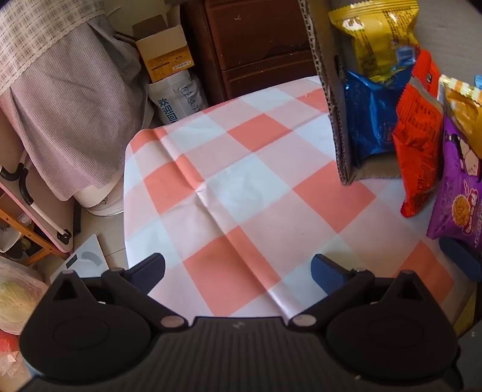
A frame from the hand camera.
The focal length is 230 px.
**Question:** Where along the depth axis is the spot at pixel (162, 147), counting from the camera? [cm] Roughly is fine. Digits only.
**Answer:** 26

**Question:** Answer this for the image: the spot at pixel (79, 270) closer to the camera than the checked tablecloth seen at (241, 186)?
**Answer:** nope

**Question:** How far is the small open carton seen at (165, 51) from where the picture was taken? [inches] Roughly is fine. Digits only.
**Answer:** 18

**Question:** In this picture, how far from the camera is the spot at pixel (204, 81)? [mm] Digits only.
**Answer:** 585

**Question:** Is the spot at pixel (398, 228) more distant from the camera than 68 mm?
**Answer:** yep

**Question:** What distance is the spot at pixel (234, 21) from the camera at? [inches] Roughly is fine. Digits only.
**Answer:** 14

